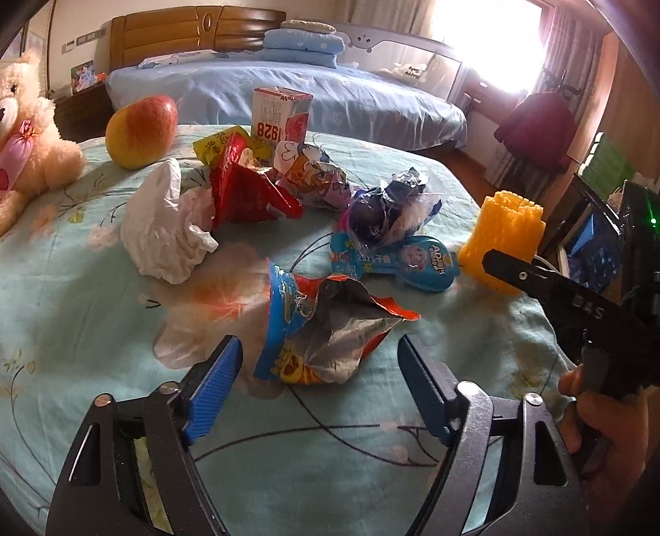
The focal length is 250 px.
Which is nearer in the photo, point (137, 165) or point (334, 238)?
point (334, 238)

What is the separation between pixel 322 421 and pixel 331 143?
1.059 ft

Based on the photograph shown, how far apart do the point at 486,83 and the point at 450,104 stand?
1090 mm

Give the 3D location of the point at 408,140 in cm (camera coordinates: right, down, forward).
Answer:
(34.9, -49.9, 84.3)

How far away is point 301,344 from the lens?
11.4 centimetres

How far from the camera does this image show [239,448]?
0.298 feet

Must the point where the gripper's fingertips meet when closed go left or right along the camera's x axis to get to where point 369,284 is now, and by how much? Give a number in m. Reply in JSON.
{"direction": "right", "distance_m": 0.035}

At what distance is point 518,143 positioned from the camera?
1361 millimetres

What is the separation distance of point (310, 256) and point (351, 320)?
2.82 inches

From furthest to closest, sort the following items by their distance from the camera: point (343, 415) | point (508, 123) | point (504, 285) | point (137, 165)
point (508, 123)
point (137, 165)
point (504, 285)
point (343, 415)

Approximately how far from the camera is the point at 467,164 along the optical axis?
2.00 m

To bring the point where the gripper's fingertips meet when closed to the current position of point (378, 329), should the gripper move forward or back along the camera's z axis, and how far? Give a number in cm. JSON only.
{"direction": "back", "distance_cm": 2.1}

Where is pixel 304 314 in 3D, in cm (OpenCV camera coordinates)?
(-0.6, 2.1, 12.0)

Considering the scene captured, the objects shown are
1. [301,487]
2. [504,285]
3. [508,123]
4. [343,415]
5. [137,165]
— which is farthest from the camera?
[508,123]

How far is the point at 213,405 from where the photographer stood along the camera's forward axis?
0.08m

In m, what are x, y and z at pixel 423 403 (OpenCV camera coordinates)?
(0.038, 0.047, 0.076)

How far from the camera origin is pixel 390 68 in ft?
4.97

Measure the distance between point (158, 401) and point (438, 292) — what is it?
0.591 ft

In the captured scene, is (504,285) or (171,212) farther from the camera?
(504,285)

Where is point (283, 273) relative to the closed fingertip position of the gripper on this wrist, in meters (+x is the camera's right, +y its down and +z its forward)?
(-0.018, -0.033, 0.008)

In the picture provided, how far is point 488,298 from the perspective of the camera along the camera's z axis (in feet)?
0.59

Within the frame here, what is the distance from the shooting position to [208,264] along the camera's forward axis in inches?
6.09

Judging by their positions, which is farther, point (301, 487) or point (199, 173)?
point (199, 173)

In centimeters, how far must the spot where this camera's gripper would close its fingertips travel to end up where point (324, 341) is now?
1.8

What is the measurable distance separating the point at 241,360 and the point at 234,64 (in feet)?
4.53

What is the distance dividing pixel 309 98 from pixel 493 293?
9.33 inches

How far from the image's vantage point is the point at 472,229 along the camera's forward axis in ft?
0.81
